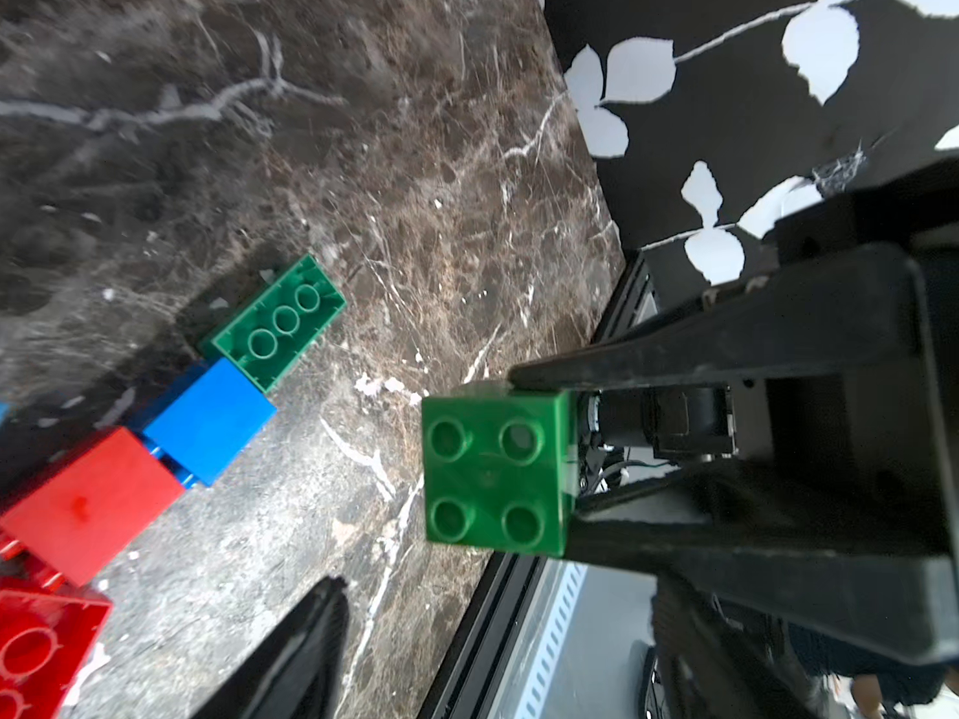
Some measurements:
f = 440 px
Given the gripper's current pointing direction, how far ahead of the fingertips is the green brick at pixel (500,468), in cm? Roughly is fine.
The remaining forward travel before the fingers are even with the green brick at pixel (500,468) is 1cm.

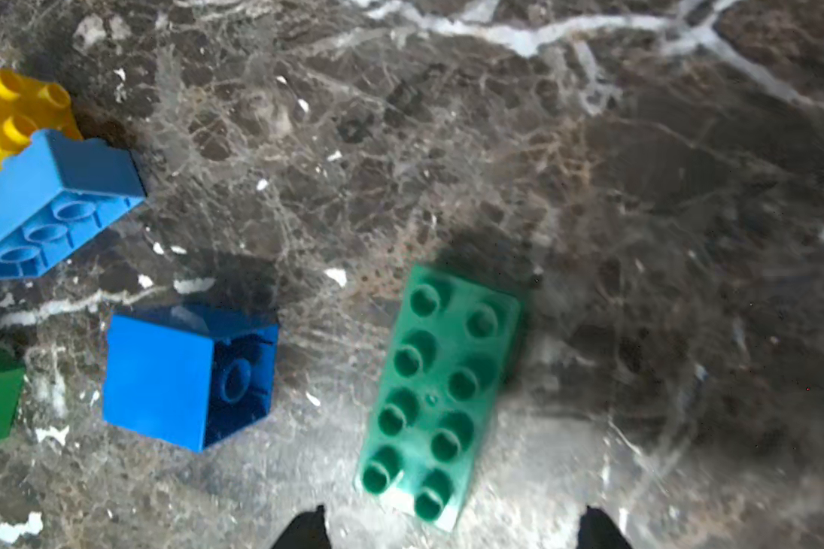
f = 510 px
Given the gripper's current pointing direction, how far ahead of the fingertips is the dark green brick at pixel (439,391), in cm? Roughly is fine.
The remaining forward travel before the fingers are even with the dark green brick at pixel (439,391) is 4cm.

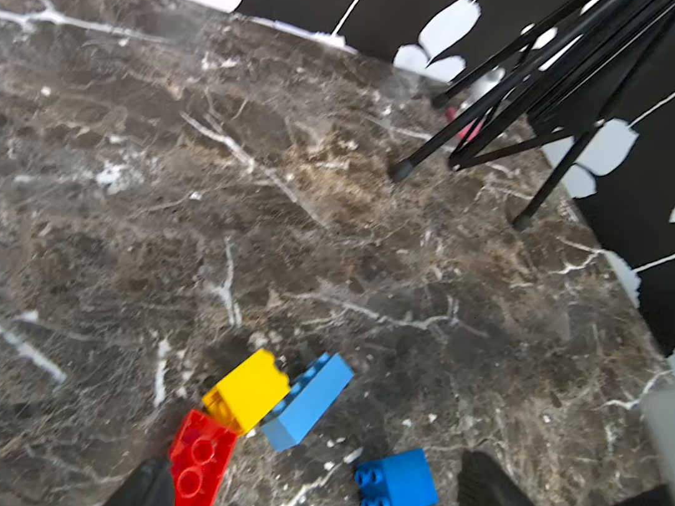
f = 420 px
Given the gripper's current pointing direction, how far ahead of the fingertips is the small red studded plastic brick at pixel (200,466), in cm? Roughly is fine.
The remaining forward travel before the fingers are even with the small red studded plastic brick at pixel (200,466) is 9cm.

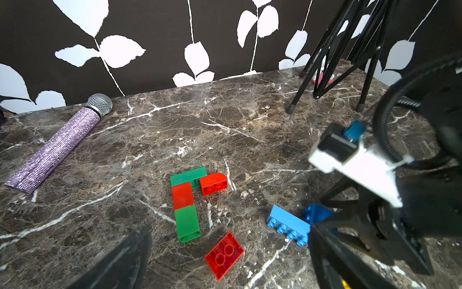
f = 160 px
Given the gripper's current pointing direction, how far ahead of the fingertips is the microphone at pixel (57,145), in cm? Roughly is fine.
The remaining forward travel before the fingers are even with the microphone at pixel (57,145) is 22cm.

